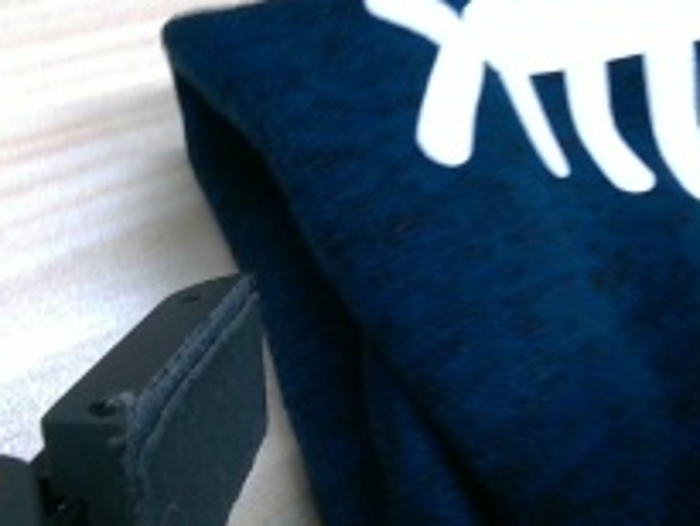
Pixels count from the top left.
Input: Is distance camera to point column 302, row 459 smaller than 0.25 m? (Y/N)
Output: Y
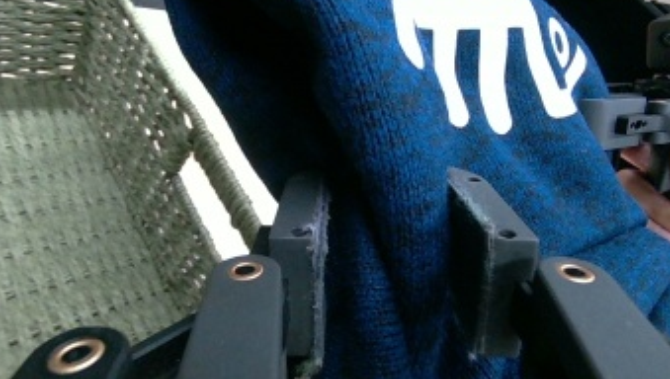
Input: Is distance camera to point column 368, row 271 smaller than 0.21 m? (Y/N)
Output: Y
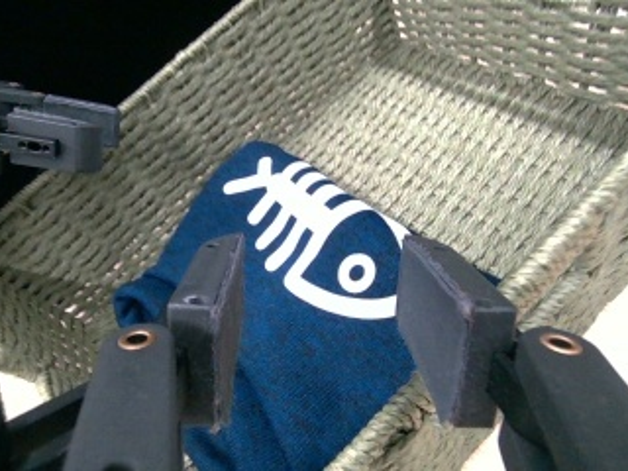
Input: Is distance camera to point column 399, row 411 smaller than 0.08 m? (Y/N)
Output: N
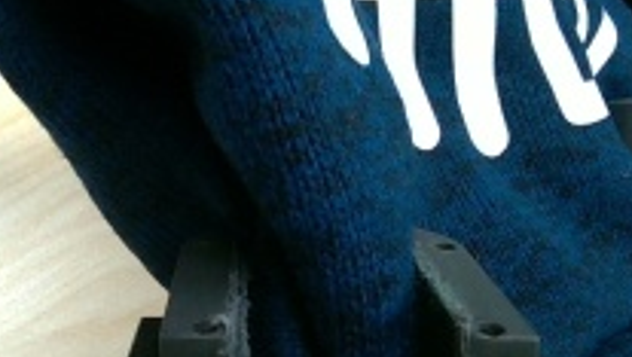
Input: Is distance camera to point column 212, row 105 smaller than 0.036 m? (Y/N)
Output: N
